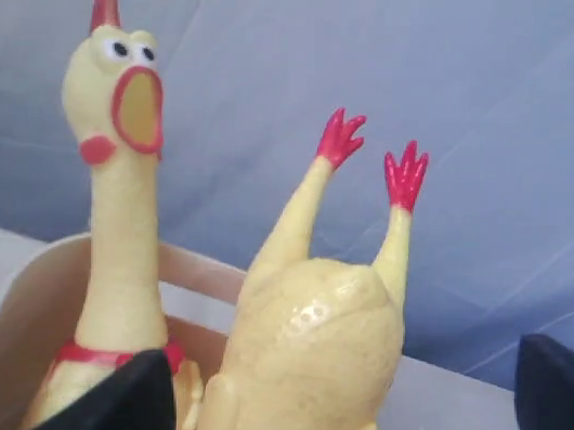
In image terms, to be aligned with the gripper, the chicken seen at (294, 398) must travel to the right.
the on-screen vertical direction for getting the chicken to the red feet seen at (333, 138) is up
